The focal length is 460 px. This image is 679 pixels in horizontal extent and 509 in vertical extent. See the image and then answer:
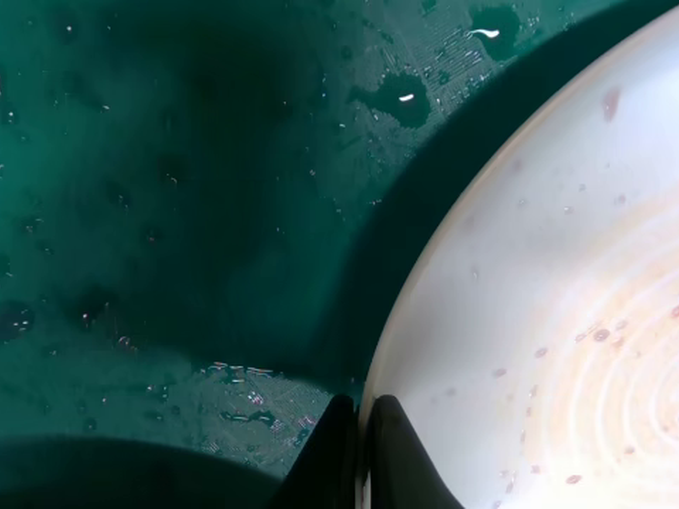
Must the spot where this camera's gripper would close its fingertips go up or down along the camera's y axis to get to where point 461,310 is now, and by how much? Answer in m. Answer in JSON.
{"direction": "up", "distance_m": 0.022}

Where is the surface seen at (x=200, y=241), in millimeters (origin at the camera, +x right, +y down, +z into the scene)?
(-27, -3, 91)

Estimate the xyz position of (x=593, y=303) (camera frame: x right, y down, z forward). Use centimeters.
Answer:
(5.7, 1.1, 9.9)

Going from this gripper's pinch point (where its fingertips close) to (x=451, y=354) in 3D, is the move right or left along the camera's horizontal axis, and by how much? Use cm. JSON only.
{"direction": "right", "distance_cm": 2.0}

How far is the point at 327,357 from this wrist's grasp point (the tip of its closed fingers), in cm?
1.5

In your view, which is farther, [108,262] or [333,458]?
[108,262]

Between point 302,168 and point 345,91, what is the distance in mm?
17

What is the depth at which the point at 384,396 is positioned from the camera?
3.55 inches

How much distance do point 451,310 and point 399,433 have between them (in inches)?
1.24

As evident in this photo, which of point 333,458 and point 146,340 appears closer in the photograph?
point 333,458

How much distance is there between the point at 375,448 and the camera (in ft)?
0.241

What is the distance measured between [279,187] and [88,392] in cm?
6.0

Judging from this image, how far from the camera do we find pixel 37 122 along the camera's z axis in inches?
3.27

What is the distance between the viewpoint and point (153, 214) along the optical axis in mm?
89

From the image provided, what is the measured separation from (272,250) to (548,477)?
8.9cm

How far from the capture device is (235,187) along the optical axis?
0.089 meters

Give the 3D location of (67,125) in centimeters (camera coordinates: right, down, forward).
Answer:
(-4.8, -2.3, 8.4)

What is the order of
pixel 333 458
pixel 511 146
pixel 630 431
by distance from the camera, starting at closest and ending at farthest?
1. pixel 333 458
2. pixel 511 146
3. pixel 630 431

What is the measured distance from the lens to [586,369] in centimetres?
10.4

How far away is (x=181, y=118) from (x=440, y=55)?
0.049m

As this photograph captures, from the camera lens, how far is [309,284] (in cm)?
9.6

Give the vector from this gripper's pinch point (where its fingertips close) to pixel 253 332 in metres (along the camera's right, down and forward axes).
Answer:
(-0.022, -0.017, 0.003)

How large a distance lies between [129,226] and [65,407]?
1.70 inches

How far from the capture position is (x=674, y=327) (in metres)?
0.103

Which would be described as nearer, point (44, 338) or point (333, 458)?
point (333, 458)

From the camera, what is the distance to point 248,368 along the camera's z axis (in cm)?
10.1

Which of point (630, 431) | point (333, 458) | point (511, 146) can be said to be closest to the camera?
point (333, 458)
